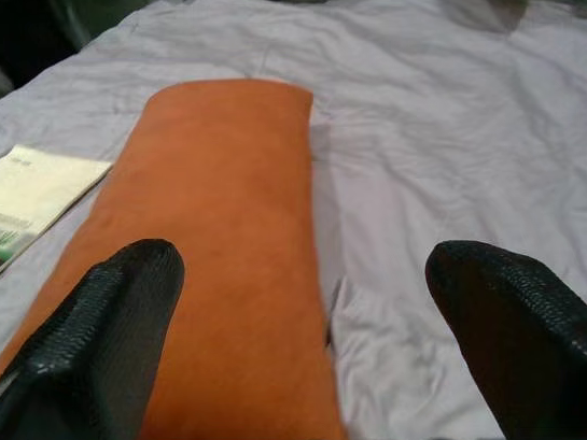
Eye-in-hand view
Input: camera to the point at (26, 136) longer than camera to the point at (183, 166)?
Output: Yes
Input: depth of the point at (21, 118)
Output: ~73.5 cm
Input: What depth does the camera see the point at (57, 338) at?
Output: ~6.1 cm
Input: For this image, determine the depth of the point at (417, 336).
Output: ~33.2 cm
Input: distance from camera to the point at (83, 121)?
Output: ~69.9 cm
